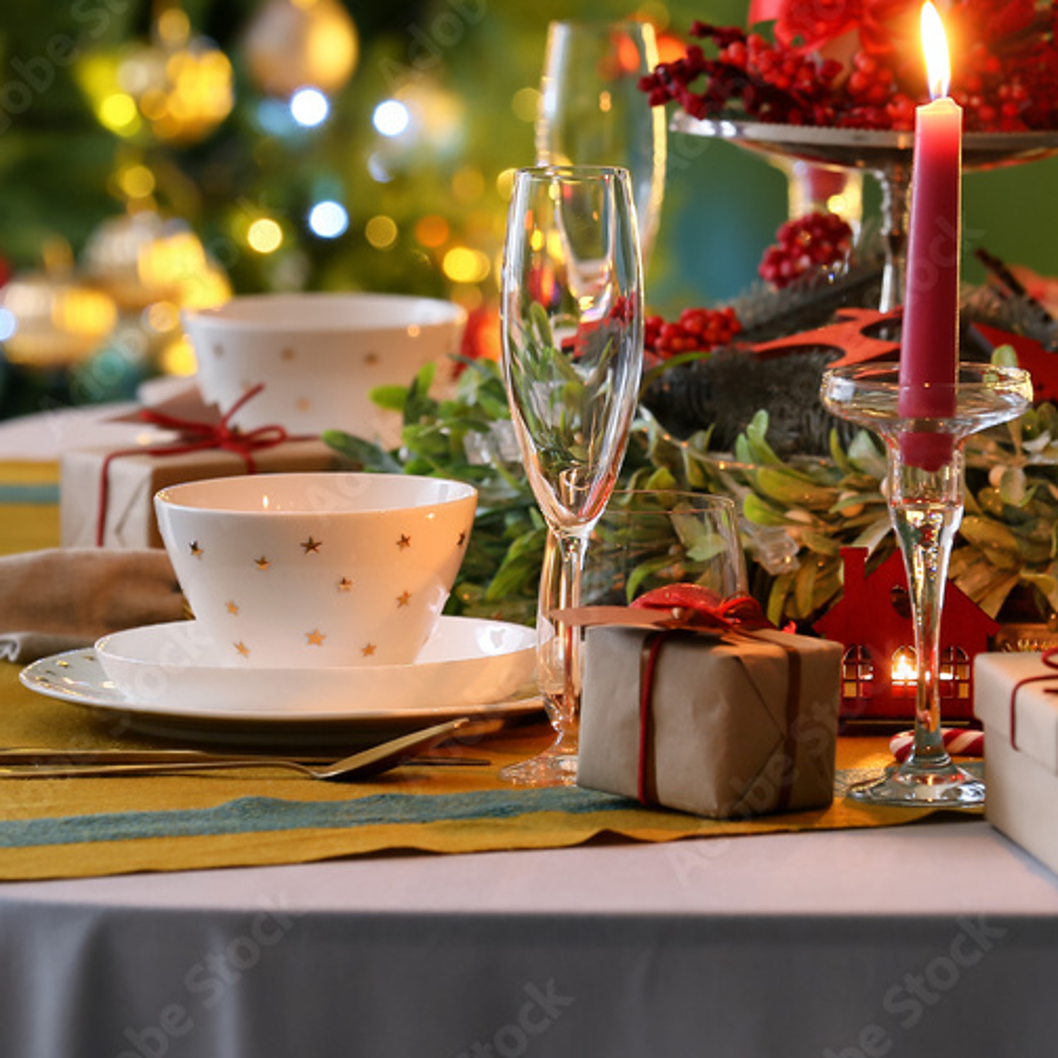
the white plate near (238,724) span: 0.2 meters
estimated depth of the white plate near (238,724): 1.4 meters
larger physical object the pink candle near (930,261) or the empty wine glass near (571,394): The empty wine glass
